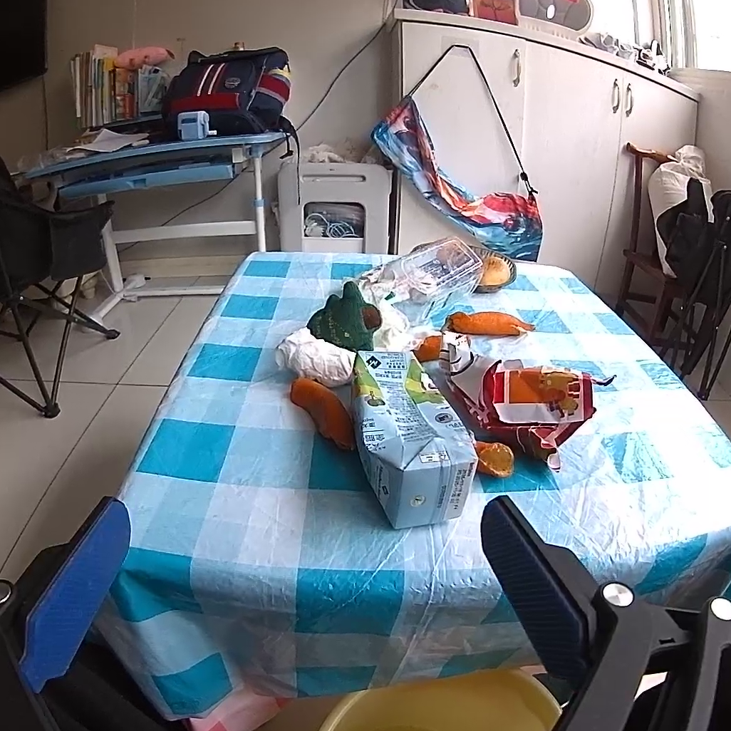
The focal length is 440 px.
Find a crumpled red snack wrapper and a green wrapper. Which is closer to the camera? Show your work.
Crumpled red snack wrapper: pixel (527, 400), depth ~ 27.5 cm
Green wrapper: pixel (345, 321), depth ~ 36.3 cm
Depths: 27.5 < 36.3
Closer to the camera: crumpled red snack wrapper
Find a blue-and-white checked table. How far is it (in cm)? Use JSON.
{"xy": [276, 535], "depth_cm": 22.7}
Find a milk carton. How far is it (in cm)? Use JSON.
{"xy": [405, 442], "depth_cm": 23.1}
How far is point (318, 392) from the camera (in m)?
0.315
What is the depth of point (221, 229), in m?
1.430
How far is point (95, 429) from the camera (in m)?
0.965
